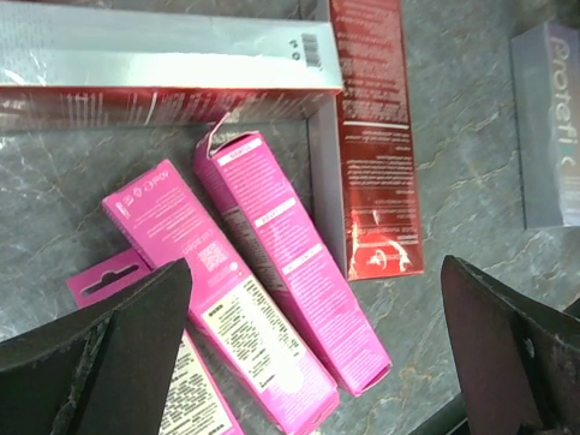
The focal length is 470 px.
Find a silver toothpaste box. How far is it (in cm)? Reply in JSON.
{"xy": [557, 168], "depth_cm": 37.1}
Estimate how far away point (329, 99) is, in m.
0.28
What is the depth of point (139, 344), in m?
0.11
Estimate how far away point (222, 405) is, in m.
0.24
